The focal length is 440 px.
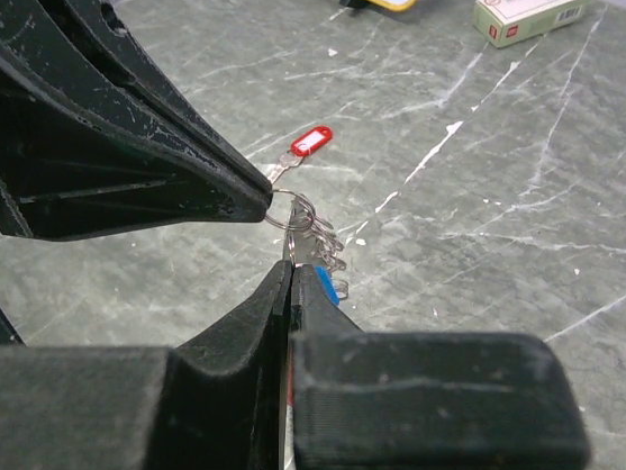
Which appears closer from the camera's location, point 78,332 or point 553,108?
point 78,332

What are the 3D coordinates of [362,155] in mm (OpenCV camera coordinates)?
(49, -79, 438)

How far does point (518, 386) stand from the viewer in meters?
0.032

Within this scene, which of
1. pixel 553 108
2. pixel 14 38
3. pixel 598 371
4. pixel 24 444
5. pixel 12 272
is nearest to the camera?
pixel 24 444

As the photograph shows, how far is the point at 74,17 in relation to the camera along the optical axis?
108mm

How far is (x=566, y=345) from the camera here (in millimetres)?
332

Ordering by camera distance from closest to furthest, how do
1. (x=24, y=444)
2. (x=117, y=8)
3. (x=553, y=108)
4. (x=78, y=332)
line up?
(x=24, y=444), (x=78, y=332), (x=553, y=108), (x=117, y=8)

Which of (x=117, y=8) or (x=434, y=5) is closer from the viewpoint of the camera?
(x=434, y=5)

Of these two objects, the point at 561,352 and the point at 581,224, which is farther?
the point at 581,224

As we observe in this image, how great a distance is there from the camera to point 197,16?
1.901ft

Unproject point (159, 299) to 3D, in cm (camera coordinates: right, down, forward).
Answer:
(-13.2, 5.5, 37.8)

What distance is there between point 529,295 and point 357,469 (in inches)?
14.48

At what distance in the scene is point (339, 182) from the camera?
42.3cm

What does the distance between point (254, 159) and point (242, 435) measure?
406mm

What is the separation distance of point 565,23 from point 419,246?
350mm

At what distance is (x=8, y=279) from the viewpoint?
0.401 metres

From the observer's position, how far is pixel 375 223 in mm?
398

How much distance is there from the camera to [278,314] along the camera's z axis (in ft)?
0.322

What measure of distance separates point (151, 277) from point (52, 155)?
0.899 feet

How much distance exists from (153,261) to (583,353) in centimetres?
35.7

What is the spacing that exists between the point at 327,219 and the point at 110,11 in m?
0.294

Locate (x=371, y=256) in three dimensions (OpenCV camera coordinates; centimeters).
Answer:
(5.0, 1.9, 38.2)

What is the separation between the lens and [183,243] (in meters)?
0.405
